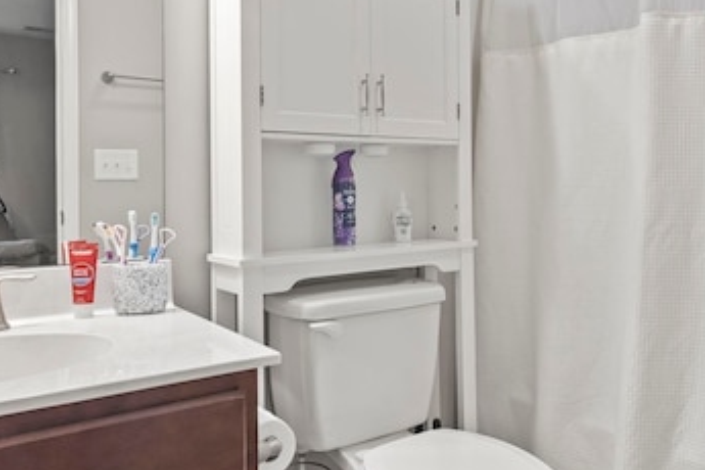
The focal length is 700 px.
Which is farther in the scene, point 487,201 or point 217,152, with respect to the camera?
point 487,201

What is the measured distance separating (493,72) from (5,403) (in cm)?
149

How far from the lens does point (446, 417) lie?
2.05m

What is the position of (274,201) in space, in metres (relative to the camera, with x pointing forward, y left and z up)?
(1.76, 0.19, 0.08)

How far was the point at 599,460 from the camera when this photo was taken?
5.62 feet

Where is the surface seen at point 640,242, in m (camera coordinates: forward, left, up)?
(1.56, -0.66, -0.02)

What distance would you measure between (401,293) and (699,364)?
27.5 inches

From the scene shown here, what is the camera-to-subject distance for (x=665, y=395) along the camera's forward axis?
60.2 inches

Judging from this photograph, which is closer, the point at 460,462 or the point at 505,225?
the point at 460,462

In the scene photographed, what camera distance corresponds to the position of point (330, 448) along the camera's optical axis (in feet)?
5.22

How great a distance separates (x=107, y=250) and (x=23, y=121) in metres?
0.29

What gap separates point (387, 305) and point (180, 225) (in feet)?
1.65

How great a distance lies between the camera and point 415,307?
1.72m

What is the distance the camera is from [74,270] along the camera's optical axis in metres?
1.42

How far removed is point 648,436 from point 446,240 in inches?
28.6

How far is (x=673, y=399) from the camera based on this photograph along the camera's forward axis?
1525mm

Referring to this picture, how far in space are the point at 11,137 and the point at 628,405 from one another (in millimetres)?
1415

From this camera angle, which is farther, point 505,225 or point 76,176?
point 505,225

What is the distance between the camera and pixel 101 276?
1.48 m

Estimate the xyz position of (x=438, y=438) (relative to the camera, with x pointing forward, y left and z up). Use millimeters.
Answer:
(1616, -204, -480)

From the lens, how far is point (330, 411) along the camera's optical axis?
5.18 ft
